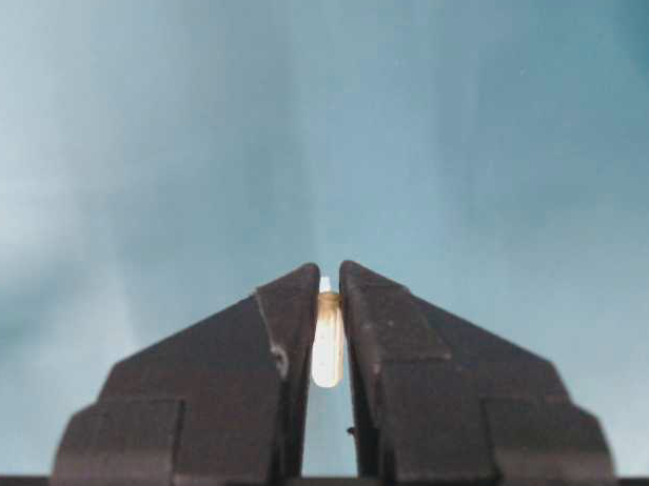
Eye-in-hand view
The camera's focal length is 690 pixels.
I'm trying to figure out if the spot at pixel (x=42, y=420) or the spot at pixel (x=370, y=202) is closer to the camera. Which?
The spot at pixel (x=370, y=202) is closest.
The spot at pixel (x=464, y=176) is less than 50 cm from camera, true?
yes
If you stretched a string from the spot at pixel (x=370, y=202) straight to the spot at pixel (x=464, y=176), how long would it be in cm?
Best guess: 3.0 cm.
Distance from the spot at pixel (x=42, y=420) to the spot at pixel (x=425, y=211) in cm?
Somewhere around 16.2 cm.
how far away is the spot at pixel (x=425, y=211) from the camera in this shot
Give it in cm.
Looks like 21.8 cm.
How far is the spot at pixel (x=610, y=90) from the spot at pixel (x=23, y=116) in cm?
Close to 18.0 cm.
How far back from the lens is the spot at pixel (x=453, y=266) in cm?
I'd say 22.2 cm.
